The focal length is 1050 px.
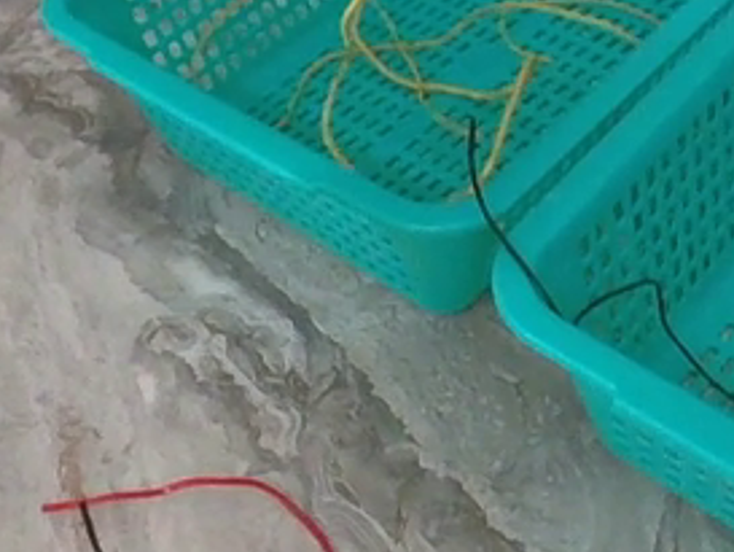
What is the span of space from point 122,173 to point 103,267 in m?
0.067

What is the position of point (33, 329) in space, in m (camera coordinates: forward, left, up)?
(0.492, 0.161, -0.026)

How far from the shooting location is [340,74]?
1.904 feet

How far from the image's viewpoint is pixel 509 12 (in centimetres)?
60.5

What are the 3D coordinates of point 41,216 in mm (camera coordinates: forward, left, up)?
(542, 172, 31)

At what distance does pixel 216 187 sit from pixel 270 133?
14.4cm

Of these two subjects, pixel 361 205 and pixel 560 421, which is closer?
pixel 361 205

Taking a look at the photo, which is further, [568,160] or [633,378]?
[568,160]

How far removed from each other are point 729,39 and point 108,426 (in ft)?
0.974

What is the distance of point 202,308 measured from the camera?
0.491 m

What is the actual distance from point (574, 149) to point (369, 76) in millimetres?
219

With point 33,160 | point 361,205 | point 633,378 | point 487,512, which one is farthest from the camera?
point 33,160

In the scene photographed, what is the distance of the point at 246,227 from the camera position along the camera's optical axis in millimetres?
523

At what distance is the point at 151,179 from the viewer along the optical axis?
55.2 cm

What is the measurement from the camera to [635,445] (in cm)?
38.6

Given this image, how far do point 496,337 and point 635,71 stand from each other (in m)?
0.126

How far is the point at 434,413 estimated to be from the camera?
0.442 metres

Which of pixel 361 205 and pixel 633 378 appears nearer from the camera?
pixel 633 378

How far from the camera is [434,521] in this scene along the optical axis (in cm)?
41.1

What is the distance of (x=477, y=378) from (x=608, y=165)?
116 mm

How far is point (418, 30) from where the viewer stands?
0.603 meters

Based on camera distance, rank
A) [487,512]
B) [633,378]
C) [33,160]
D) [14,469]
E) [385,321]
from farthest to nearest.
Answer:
[33,160] > [385,321] > [14,469] > [487,512] > [633,378]

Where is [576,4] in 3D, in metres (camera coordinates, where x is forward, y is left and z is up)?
(0.603, -0.115, 0.151)
